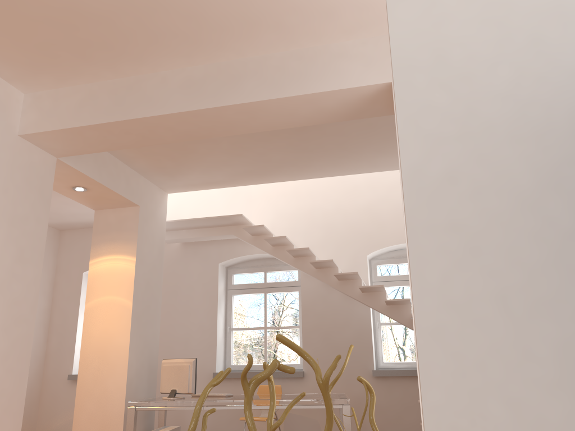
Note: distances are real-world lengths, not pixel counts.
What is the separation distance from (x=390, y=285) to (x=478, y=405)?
22.5 feet

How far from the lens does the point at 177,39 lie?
3687mm

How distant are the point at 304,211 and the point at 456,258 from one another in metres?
6.92

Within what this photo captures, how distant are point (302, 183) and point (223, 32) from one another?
170 inches

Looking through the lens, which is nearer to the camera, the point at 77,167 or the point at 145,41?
the point at 145,41

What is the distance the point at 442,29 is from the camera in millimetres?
852

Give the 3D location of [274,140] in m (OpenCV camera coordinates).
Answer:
(-0.14, -0.81, 5.36)

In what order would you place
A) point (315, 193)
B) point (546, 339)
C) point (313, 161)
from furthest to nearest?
point (315, 193), point (313, 161), point (546, 339)

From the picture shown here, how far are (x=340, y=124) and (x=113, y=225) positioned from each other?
3.09 meters

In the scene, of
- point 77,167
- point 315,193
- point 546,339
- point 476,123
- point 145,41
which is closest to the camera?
point 546,339

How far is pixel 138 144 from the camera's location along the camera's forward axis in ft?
14.7

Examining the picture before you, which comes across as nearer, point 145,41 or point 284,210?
point 145,41

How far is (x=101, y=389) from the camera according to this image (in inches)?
220

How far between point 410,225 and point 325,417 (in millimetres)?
6582

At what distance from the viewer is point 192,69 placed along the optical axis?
158 inches

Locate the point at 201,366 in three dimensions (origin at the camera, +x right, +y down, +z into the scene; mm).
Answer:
(-1275, 2230, 7366)

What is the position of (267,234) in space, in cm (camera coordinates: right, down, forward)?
(-29, 26, 695)

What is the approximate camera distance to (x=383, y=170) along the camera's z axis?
6.23 m

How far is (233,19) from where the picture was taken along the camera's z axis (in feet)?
11.5

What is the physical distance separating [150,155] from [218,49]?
7.26 feet

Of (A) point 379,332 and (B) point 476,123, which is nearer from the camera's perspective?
(B) point 476,123

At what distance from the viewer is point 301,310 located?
24.9 feet

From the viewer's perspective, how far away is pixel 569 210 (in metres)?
0.72
